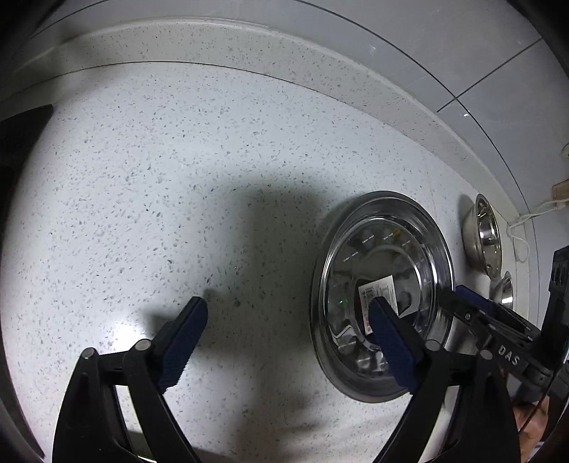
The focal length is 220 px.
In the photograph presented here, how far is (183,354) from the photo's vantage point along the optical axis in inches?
2.95

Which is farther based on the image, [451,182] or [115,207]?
[451,182]

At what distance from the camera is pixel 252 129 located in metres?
0.165

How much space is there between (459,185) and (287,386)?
403 millimetres

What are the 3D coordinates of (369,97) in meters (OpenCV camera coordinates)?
(0.098, -0.166, 0.202)

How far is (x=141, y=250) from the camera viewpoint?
12.0 cm

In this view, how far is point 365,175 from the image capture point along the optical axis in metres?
0.198

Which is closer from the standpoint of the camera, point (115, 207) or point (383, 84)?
point (115, 207)

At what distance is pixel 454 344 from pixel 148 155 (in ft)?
1.367

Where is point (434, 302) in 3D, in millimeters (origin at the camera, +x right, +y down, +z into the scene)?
(160, 67, 189)

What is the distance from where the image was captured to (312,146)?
0.182m

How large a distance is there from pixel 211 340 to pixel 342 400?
122 mm

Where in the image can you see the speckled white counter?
(178, 178)

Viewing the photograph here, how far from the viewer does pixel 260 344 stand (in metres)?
0.136

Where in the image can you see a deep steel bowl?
[484, 239]

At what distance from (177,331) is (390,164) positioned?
0.247 m

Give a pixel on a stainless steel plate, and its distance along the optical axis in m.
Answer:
(373,256), 0.173 m

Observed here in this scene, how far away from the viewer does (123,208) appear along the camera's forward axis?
0.393 ft

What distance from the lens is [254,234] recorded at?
0.150m

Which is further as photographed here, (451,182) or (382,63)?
(451,182)
